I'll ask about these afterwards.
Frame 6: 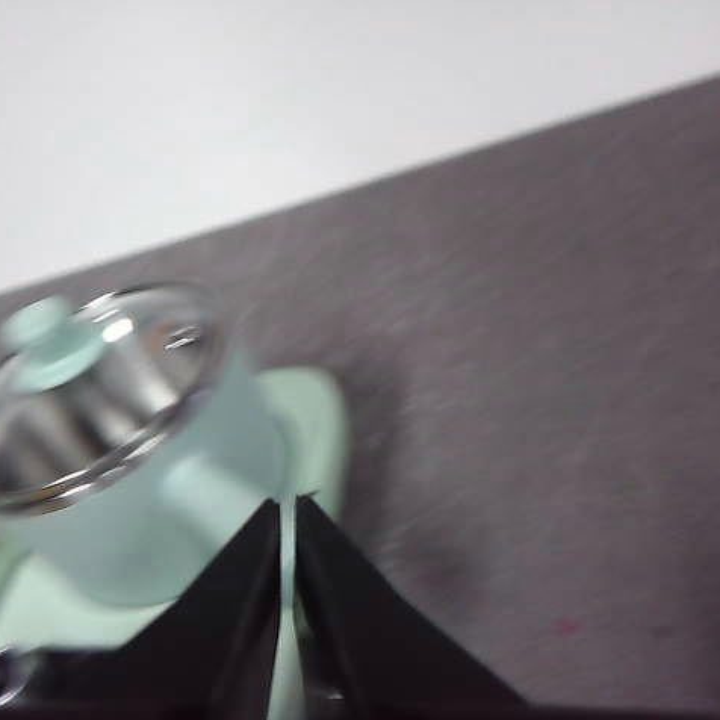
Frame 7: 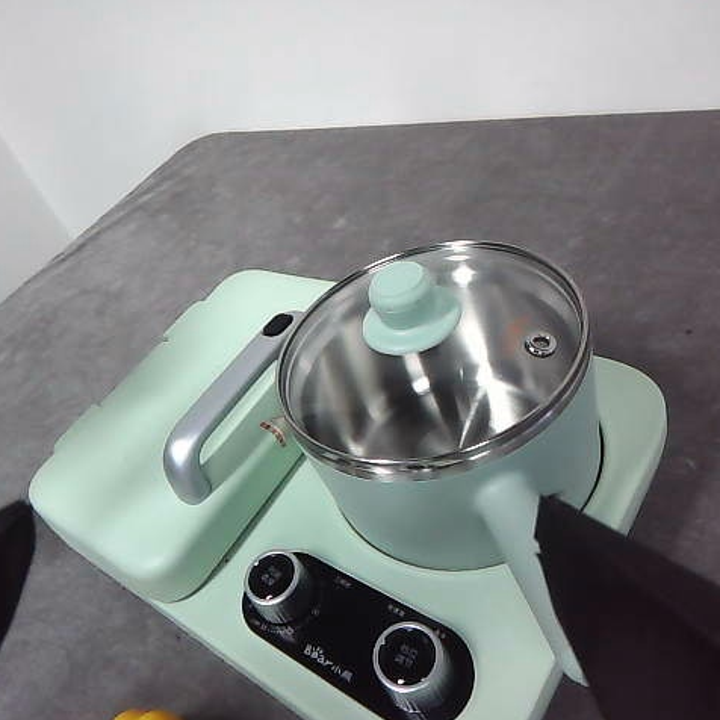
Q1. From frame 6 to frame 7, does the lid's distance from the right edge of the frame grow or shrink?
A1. shrink

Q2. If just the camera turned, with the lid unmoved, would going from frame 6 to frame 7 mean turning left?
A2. yes

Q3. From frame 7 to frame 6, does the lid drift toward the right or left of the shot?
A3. left

